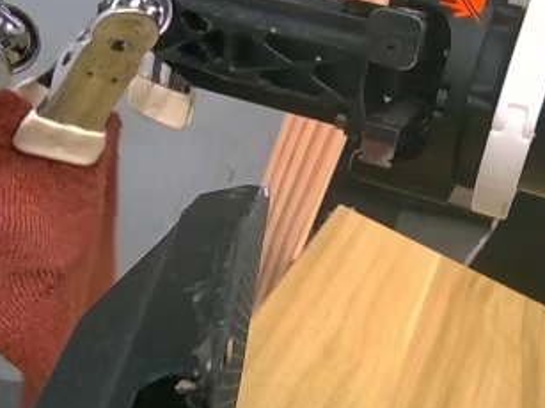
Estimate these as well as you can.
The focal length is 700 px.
**Question:** So how much further back is the point at (466,316) than the point at (471,66), then in inches?
**Answer:** 13.6 inches

**Question:** Could you estimate how far the point at (412,50) is from the camera in inches?
**Answer:** 5.5 inches

**Question:** camera to the point at (487,107) longer than camera to the point at (444,385)? Write 1 for yes and 0 for no.
**Answer:** 0

**Question:** How far from the camera would you say the point at (118,378) is in inches?
**Answer:** 2.6 inches

**Question:** Estimate the distance from the camera to the point at (352,245). Use inches.
**Answer:** 21.6 inches

**Question:** How far apart are the point at (118,378) and the point at (471,66) in real space, point to point in inches?
**Answer:** 4.3 inches

